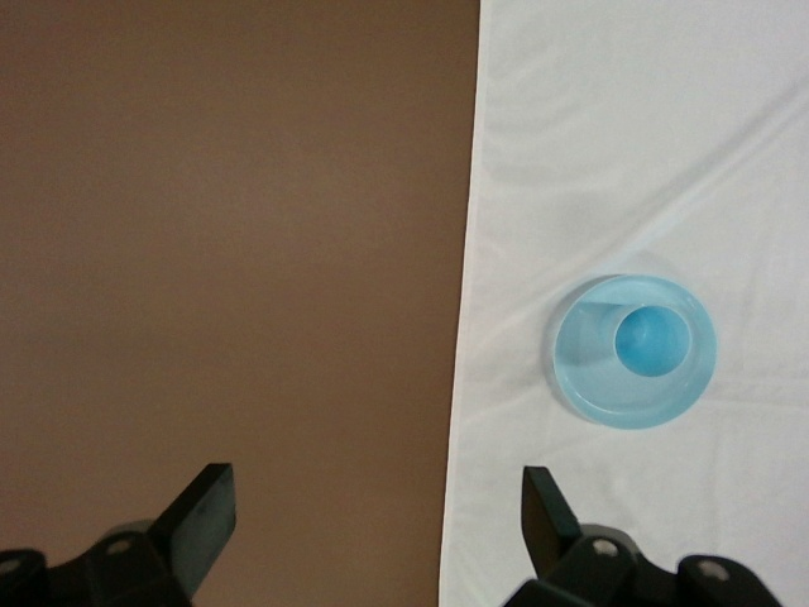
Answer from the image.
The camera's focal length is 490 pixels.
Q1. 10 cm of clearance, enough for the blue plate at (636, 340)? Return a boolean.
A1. false

